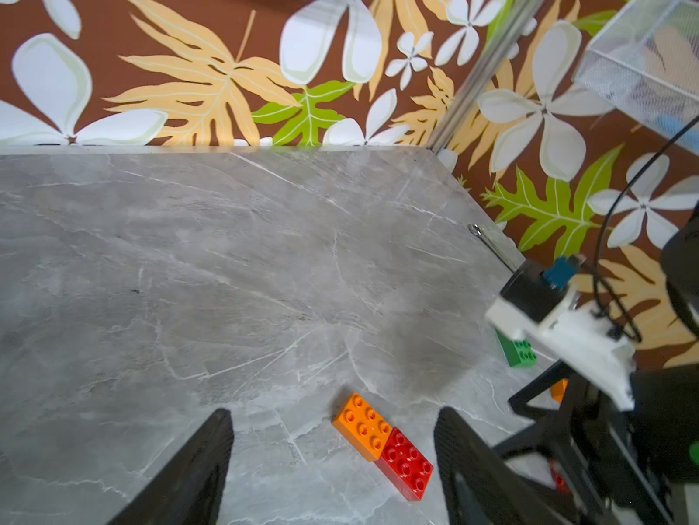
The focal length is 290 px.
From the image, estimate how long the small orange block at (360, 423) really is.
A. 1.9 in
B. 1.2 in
A
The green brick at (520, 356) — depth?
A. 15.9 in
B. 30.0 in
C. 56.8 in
A
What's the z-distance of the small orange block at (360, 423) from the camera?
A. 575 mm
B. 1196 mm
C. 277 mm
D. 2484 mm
C
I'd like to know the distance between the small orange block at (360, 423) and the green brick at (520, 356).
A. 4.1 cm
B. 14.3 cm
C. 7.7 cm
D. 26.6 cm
D
